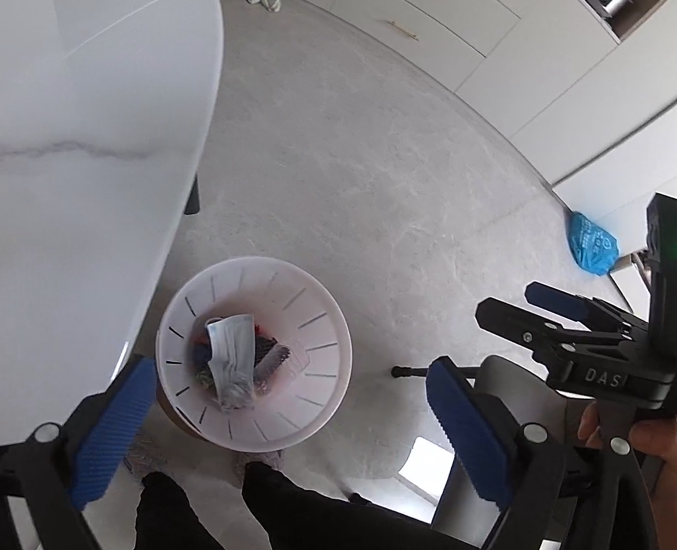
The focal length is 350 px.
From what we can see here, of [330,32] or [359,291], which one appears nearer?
[359,291]

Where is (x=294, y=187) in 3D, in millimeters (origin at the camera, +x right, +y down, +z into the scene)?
(-142, -290, 1120)

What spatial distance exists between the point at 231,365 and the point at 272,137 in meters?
0.88

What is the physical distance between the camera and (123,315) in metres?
0.17

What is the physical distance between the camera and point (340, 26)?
151.5 centimetres

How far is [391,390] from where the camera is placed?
1.05m

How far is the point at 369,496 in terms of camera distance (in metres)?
0.93

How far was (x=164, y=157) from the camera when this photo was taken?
20.9 centimetres

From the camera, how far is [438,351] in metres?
1.17

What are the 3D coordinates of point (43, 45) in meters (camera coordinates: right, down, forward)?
(-0.276, -0.228, 0.187)

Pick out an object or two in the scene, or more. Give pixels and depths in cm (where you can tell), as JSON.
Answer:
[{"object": "blue face mask", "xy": [232, 352], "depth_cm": 53.4}, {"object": "white marble table", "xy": [43, 172], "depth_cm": 17.0}, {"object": "white slotted trash bin", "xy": [330, 352], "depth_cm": 49.3}, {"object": "blue plastic bag", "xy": [593, 243]}]

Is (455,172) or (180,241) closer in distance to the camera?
(180,241)

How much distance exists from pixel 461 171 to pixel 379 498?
136.3 cm

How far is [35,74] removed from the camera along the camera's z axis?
0.586 ft

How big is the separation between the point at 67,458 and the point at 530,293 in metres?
0.30

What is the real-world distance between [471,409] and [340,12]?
1.97 meters

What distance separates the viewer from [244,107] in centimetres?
114.1

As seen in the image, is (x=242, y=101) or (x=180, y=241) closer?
(x=180, y=241)
